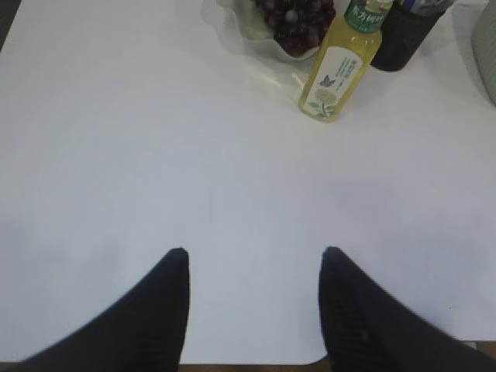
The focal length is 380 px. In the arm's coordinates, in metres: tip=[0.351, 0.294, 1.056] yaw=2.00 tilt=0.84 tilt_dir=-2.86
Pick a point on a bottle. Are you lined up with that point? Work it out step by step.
Bottle: at (350, 46)
Going straight down, the gripper lands at: (200, 336)
Error right in the image ~ 0.136 m
Error up in the image ~ 0.285 m
Image right, in the arm's axes = (cos(yaw), sin(yaw)) = (cos(2.00), sin(2.00)) = (-0.416, 0.909)
Image up, in the arm's axes = (-sin(yaw), cos(yaw)) = (-0.909, -0.416)
Move = error right * image right + error up * image up = 0.136 * (-0.416, 0.909) + 0.285 * (-0.909, -0.416) = (-0.316, 0.005) m
Target = tip + move = (0.351, 0.294) + (-0.316, 0.005) = (0.035, 0.299) m
Distance to move = sqrt((-0.316)**2 + 0.005**2) = 0.316 m
Lined up (within 0.02 m)? 0.316 >= 0.02, so no
